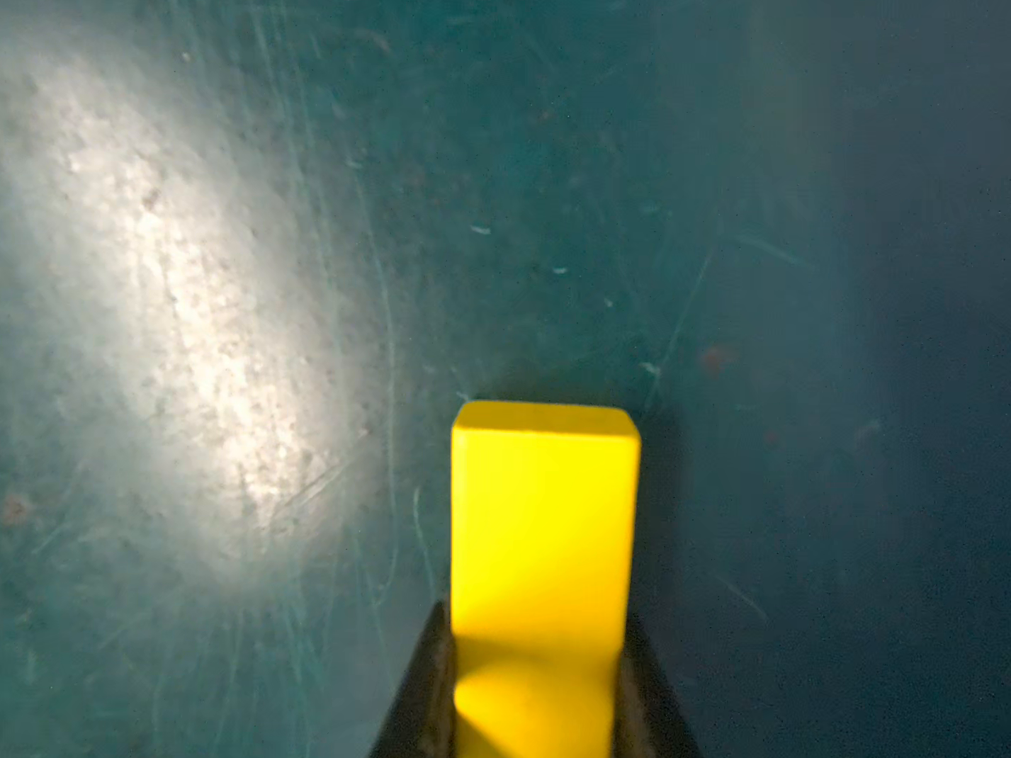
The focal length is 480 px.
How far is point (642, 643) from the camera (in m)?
0.087
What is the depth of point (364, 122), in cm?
7.8
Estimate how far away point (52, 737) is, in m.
0.103
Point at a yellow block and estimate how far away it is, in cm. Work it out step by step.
Location: (544, 463)
Endpoints: (450, 611), (625, 614)
Apparent size = sqrt((625 - 450)**2 + (614 - 611)**2) = 175 px
Real size ~ 2.9 cm
Depth = focal length * real size / apparent size = 480 * 2.9 / 175 = 8.0 cm
